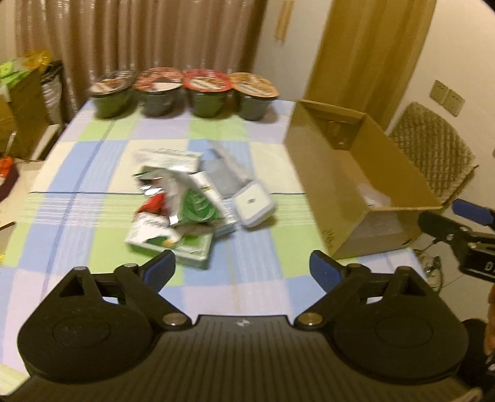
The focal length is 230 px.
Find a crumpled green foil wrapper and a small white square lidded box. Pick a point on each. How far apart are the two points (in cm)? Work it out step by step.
Crumpled green foil wrapper: at (198, 207), depth ≈ 32.3 cm
Small white square lidded box: at (254, 206), depth ≈ 36.8 cm
Offset in the image plane ≈ 8.1 cm
Depth offset = 36.8 - 32.3 = 4.5 cm
Distance = sqrt(offset in the image plane^2 + depth offset^2) = sqrt(8.1^2 + 4.5^2) = 9.3 cm
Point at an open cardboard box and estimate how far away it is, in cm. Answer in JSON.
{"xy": [312, 164], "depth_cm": 42.0}
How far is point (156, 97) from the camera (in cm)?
50.7
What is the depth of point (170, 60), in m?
1.31
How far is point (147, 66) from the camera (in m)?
1.28
